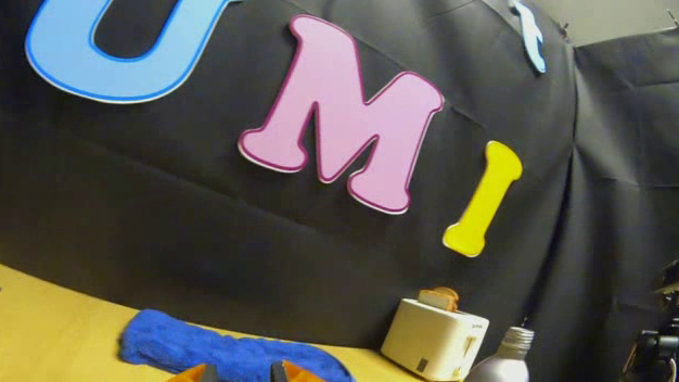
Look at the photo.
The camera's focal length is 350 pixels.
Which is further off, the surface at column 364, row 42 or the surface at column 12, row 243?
surface at column 364, row 42
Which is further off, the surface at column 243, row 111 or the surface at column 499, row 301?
surface at column 499, row 301
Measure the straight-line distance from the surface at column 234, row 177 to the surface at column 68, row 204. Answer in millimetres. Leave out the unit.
283
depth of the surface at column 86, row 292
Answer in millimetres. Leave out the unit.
464
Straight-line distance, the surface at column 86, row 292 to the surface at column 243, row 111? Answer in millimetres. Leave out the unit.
452
